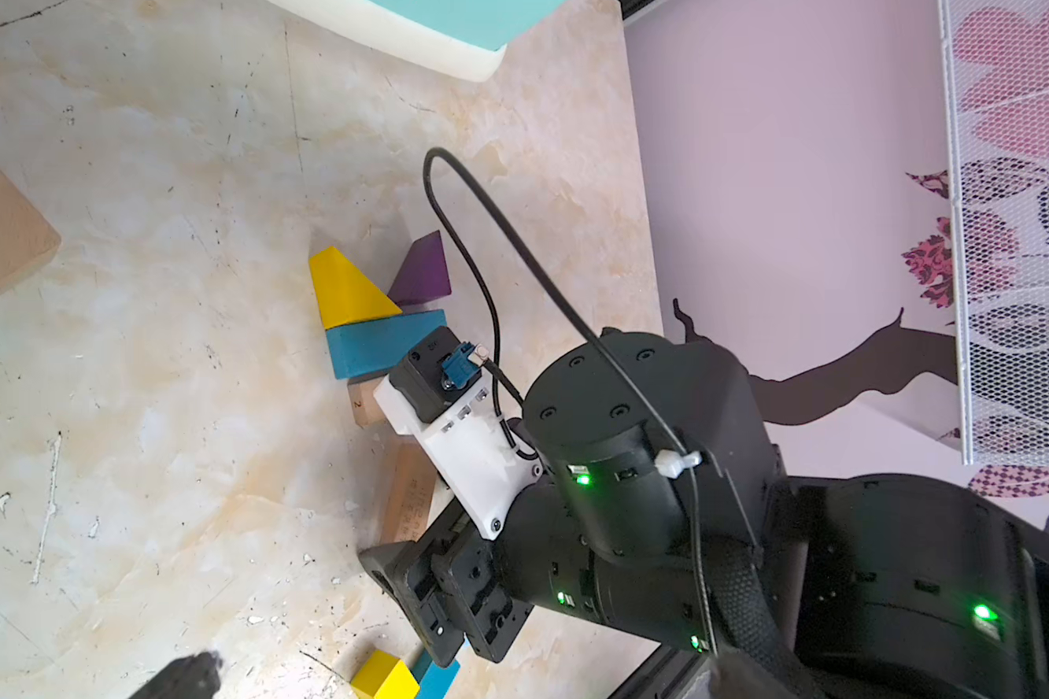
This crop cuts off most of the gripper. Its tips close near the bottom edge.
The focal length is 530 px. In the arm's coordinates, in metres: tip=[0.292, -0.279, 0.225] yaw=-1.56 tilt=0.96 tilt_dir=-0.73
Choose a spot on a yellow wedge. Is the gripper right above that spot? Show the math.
Yellow wedge: at (347, 288)
Spot straight below the gripper: (137, 568)
Gap right in the image ≈ 0.088 m
Gap up in the image ≈ 0.141 m
Image right, in the arm's axes = (cos(yaw), sin(yaw)) = (cos(-1.56), sin(-1.56)) = (0.011, -1.000)
Image up, in the arm's axes = (-sin(yaw), cos(yaw)) = (1.000, 0.011)
Move = gap right × image right + gap up × image up = 0.088 × (0.011, -1.000) + 0.141 × (1.000, 0.011) = (0.142, -0.086) m
Target = tip + move = (0.292, -0.279) + (0.142, -0.086) = (0.434, -0.365) m
Distance to move = √(0.142² + (-0.086)²) = 0.166 m
Lined up (within 0.02 m)? 0.166 ≥ 0.02, so no
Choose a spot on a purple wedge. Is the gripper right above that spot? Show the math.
Purple wedge: at (422, 273)
Spot straight below the gripper: (137, 568)
Gap right in the image ≈ 0.145 m
Gap up in the image ≈ 0.165 m
Image right, in the arm's axes = (cos(yaw), sin(yaw)) = (cos(-1.56), sin(-1.56)) = (0.011, -1.000)
Image up, in the arm's axes = (-sin(yaw), cos(yaw)) = (1.000, 0.011)
Move = gap right × image right + gap up × image up = 0.145 × (0.011, -1.000) + 0.165 × (1.000, 0.011) = (0.167, -0.143) m
Target = tip + move = (0.292, -0.279) + (0.167, -0.143) = (0.459, -0.422) m
Distance to move = √(0.167² + (-0.143)²) = 0.220 m
Lined up (within 0.02 m)? 0.220 ≥ 0.02, so no
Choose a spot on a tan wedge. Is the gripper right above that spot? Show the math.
Tan wedge: at (1, 233)
Spot straight below the gripper: (137, 568)
Gap right in the image ≈ -0.065 m
Gap up in the image ≈ 0.123 m
Image right, in the arm's axes = (cos(yaw), sin(yaw)) = (cos(-1.56), sin(-1.56)) = (0.011, -1.000)
Image up, in the arm's axes = (-sin(yaw), cos(yaw)) = (1.000, 0.011)
Move = gap right × image right + gap up × image up = -0.065 × (0.011, -1.000) + 0.123 × (1.000, 0.011) = (0.122, 0.066) m
Target = tip + move = (0.292, -0.279) + (0.122, 0.066) = (0.414, -0.213) m
Distance to move = √(0.122² + 0.066²) = 0.139 m
Lined up (within 0.02 m)? 0.139 ≥ 0.02, so no
